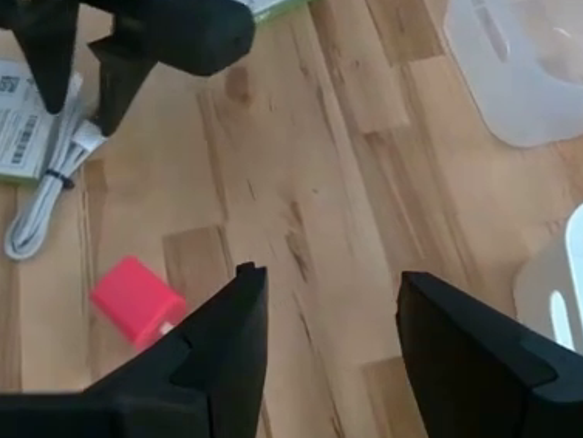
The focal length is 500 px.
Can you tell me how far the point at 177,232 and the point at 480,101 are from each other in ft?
0.727

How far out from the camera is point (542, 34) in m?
0.367

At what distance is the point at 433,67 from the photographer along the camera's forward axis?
35.7 centimetres

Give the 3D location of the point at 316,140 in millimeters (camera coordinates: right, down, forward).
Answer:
(17, -53, 336)

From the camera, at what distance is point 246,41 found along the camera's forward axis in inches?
10.21

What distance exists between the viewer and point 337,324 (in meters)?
0.295

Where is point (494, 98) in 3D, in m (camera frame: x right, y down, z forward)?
(0.131, -0.078, 0.319)

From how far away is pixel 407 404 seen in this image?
280 mm

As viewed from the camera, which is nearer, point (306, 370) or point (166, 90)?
point (306, 370)

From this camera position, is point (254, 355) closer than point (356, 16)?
Yes

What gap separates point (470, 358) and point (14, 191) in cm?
32.6

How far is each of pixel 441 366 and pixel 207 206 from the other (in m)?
0.252

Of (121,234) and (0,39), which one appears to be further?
(0,39)

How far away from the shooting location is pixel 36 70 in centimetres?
27.9

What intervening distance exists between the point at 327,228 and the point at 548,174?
0.152m

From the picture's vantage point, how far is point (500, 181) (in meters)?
0.326

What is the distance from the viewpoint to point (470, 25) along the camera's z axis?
0.322 meters

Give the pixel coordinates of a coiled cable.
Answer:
(51, 184)
